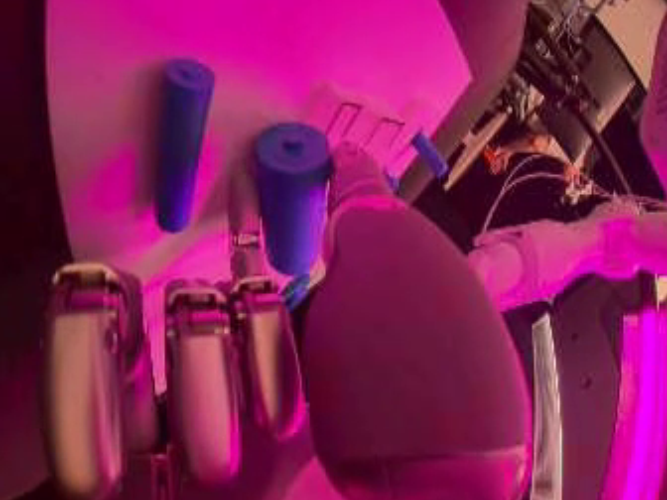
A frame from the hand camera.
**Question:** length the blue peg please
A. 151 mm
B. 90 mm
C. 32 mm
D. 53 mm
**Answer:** D

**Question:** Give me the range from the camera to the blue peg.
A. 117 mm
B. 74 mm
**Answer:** B

